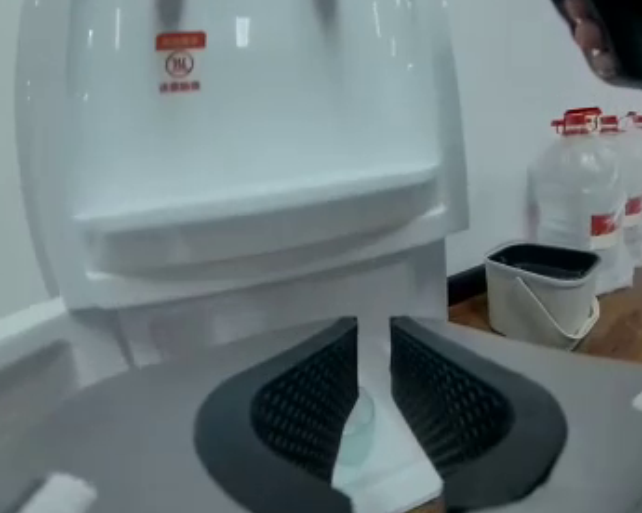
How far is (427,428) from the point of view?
0.097 metres

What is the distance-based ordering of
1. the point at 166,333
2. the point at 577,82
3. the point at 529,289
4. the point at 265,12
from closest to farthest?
the point at 265,12 < the point at 166,333 < the point at 529,289 < the point at 577,82

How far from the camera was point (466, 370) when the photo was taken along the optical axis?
7.4 centimetres

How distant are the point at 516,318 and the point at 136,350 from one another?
0.699 m

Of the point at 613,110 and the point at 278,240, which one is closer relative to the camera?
the point at 278,240

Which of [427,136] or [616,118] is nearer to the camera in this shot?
[427,136]

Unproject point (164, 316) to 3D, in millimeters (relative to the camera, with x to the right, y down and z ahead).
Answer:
(-126, 53, 223)

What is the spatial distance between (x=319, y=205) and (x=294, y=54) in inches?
4.49

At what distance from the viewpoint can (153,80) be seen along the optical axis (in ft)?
0.499

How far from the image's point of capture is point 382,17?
16.3 centimetres

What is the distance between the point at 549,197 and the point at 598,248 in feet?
0.697

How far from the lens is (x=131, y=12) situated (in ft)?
0.429

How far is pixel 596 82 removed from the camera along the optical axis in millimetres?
709

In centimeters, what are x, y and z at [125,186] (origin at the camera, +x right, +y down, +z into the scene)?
(-13.1, -3.9, 16.8)

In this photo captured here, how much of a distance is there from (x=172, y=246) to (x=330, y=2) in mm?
203

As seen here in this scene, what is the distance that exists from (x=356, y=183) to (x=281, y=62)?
10.8 centimetres

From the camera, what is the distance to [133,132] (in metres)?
0.159

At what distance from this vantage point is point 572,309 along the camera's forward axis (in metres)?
0.447

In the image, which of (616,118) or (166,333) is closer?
(166,333)

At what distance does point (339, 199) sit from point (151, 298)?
0.127 meters

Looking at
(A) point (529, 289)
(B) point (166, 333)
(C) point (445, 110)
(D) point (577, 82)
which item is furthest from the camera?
(D) point (577, 82)

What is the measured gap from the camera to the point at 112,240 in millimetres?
145

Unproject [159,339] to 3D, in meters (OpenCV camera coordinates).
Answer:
(-0.133, 0.072, 0.226)
